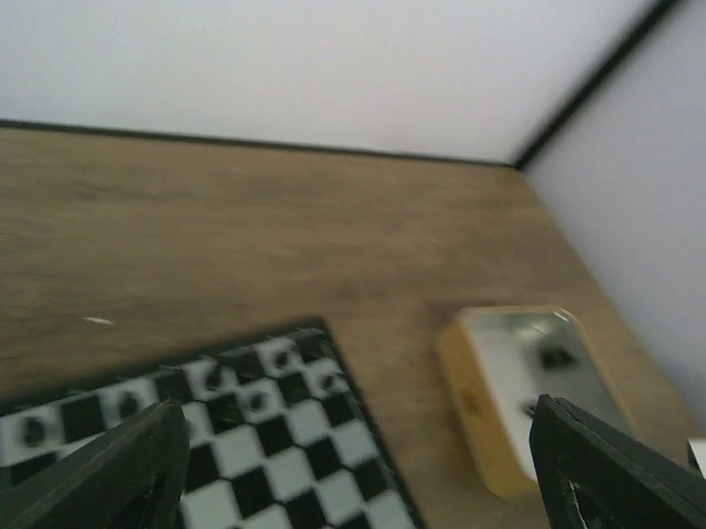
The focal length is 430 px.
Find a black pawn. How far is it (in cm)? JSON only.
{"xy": [33, 429], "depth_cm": 29.0}
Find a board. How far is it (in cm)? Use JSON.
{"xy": [288, 454], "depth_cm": 35.0}
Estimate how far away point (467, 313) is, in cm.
48.0
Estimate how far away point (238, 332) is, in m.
0.414
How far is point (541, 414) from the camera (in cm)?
9.0
